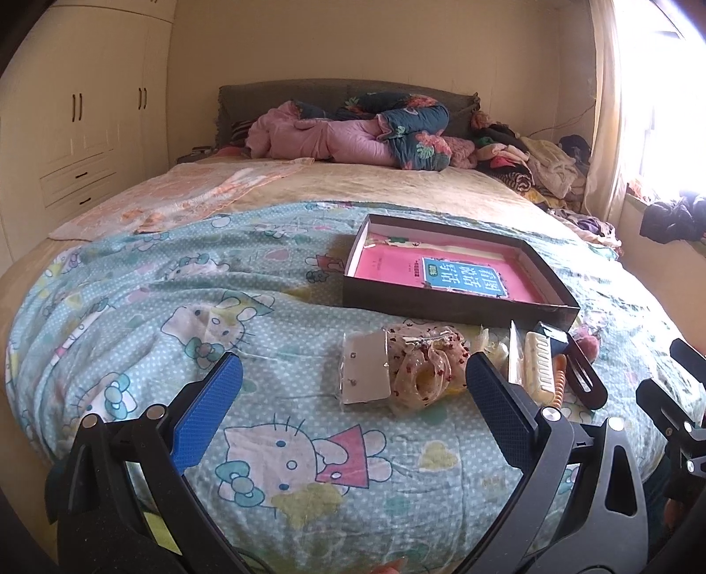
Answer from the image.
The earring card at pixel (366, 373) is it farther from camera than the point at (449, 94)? Nope.
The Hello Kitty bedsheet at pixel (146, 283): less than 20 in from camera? Yep.
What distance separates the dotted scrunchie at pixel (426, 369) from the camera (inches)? 7.7 in.
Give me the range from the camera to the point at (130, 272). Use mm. 317 mm.
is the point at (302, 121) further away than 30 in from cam Yep.
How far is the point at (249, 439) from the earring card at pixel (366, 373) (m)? 0.107 m.
